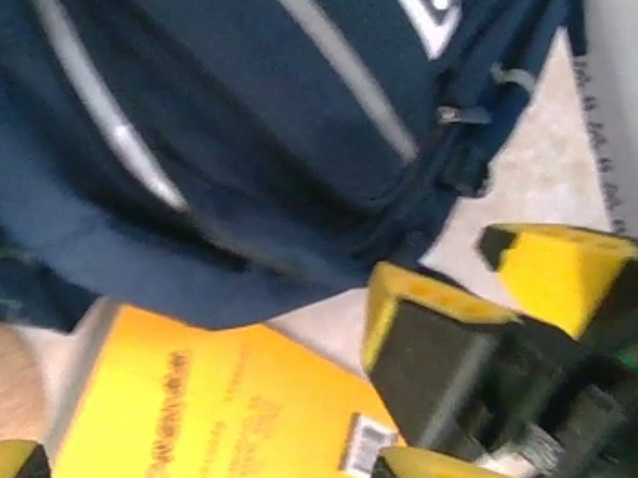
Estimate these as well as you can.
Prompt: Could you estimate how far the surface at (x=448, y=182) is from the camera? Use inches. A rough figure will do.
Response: 18 in

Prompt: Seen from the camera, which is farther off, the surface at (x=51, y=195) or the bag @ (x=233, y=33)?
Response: the bag @ (x=233, y=33)

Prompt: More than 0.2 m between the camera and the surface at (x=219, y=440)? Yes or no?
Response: yes

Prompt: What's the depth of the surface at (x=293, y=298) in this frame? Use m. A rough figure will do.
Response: 0.36 m

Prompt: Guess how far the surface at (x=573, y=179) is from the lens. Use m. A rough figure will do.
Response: 0.62 m

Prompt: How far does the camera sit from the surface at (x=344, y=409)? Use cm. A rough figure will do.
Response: 41 cm

